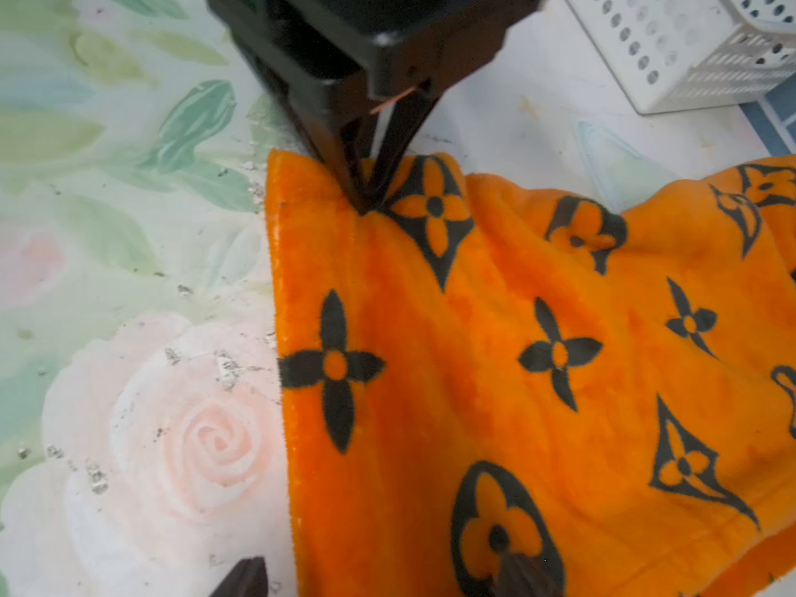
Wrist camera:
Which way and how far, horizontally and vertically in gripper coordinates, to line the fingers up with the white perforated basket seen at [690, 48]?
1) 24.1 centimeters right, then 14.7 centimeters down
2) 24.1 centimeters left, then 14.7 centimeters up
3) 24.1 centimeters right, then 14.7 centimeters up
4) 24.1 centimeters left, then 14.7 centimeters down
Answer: 3
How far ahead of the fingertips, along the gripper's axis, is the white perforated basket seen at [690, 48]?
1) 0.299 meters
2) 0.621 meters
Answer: 1
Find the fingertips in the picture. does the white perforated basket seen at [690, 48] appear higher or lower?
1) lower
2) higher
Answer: 2
